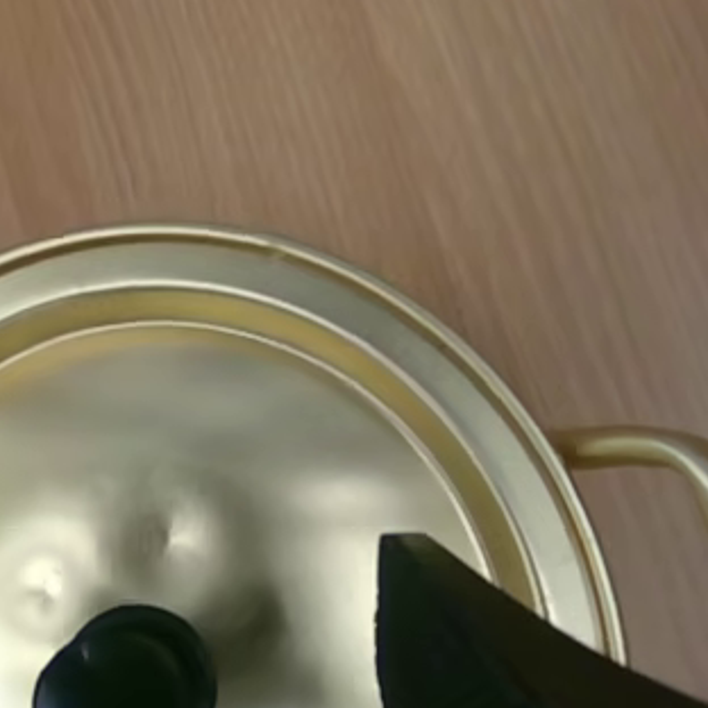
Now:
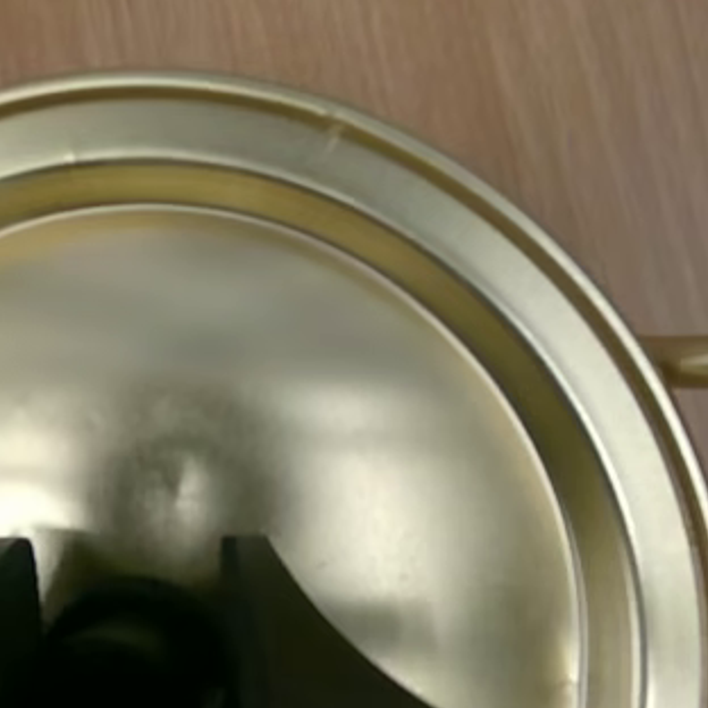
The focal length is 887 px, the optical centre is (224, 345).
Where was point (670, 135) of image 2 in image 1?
[582, 271]
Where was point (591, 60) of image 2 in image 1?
[511, 215]
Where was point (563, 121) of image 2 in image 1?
[493, 265]
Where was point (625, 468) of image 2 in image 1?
[532, 532]
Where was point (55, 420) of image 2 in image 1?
[78, 519]
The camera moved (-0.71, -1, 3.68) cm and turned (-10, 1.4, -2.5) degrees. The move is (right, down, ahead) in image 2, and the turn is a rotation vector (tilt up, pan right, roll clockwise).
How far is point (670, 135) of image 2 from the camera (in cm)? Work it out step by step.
In image 1: (582, 271)
Lens distortion: small
With the camera's turn undone = (582, 271) rotated by (10, -1.4, 2.5) degrees = (573, 129)
Shift in x = 573 - 670 = -97 px
Pixels from centre = 573 - 224 = 349 px
Depth = (focal length × move right - pixels from centre × move ahead) / shift = (887 × (-0.71) - 349 × 3.68) / (-97) = (-629.77 - 1284.32) / (-97) = -1914.09 / (-97) = 19.7 cm
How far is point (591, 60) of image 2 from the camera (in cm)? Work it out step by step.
In image 1: (511, 215)
Lens distortion: small
With the camera's turn undone = (511, 215) rotated by (10, -1.4, 2.5) degrees = (507, 66)
Shift in x = 507 - 591 = -84 px
Pixels from centre = 507 - 224 = 283 px
Depth = (focal length × move right - pixels from centre × move ahead) / shift = (887 × (-0.71) - 283 × 3.68) / (-84) = (-629.77 - 1041.44) / (-84) = -1671.21 / (-84) = 19.9 cm
